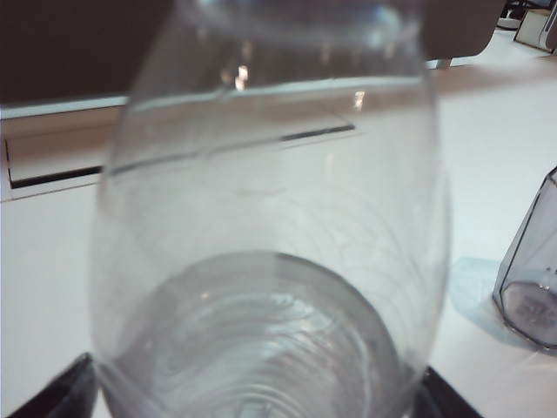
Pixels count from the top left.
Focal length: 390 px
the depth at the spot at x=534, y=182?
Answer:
17.0 in
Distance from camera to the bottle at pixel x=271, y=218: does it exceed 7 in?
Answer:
yes
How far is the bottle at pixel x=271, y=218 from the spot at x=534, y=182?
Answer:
12.3 in
